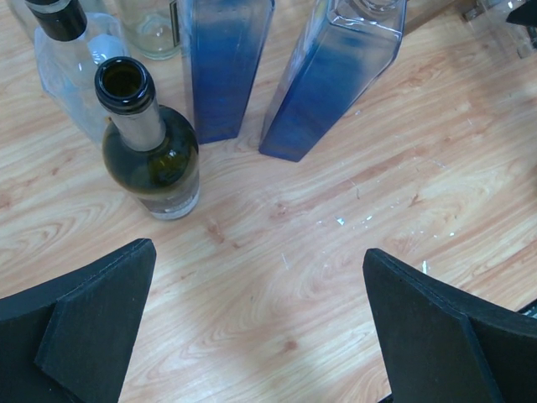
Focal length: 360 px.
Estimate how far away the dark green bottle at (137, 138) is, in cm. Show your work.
Actual span ≈ 6.6 cm
Edge pixels: (102, 143), (193, 132)
Span in the image = √((193 − 102)² + (143 − 132)²) = 92 px
Depth = focal length × actual span / span in the image = 360 × 6.6 / 92 = 25.8 cm
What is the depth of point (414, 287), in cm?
9.8
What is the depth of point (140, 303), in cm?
13.7
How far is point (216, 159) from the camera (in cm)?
47.7
